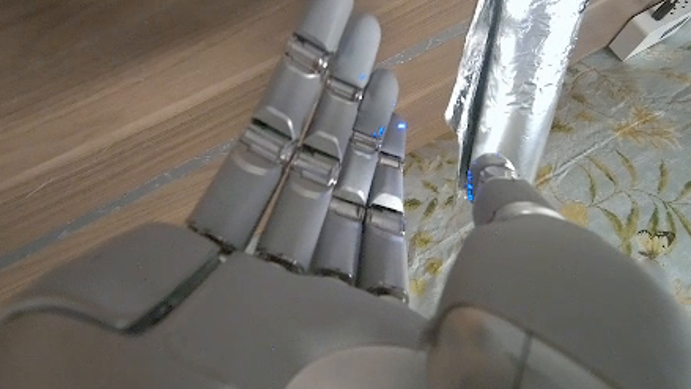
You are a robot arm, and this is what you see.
- closest to lens, the surface at [430, 95] or the surface at [569, 112]: surface at [430, 95]
- distance camera to the surface at [167, 144] (m): 0.337
- estimated depth of the surface at [68, 222] (m): 0.359
- nearer of the surface at [3, 203] and the surface at [99, 238]: surface at [3, 203]
- depth of the surface at [73, 240] (m): 0.384
- direct distance the surface at [73, 240]–the surface at [430, 95] (m): 0.469
- the surface at [167, 144] to the surface at [569, 112] dist (m): 0.649
